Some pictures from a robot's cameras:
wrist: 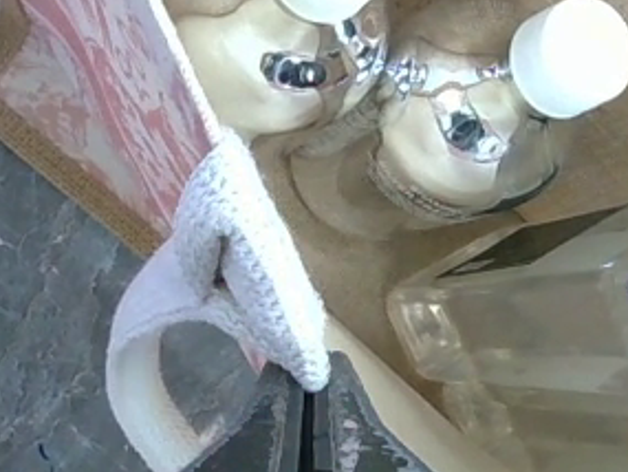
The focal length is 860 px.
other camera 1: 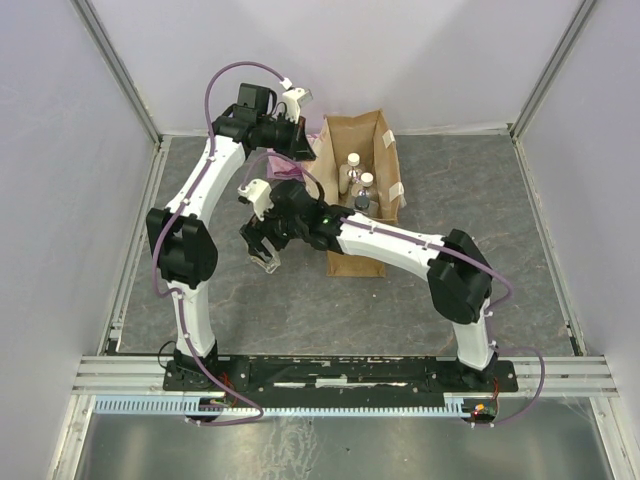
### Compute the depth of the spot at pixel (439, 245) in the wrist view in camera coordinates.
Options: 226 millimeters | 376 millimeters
376 millimeters

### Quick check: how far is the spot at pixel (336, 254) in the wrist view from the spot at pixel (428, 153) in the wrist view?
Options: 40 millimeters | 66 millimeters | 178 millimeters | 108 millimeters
108 millimeters

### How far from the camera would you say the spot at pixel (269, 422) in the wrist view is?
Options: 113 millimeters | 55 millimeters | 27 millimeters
113 millimeters

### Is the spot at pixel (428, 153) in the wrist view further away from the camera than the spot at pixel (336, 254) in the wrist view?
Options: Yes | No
No

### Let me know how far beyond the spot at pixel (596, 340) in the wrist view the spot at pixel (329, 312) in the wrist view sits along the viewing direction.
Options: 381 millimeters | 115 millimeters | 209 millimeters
115 millimeters

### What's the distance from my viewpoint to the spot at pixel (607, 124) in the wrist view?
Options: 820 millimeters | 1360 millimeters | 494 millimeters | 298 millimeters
298 millimeters

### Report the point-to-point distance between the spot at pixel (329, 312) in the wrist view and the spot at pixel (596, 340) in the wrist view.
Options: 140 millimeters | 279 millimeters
140 millimeters

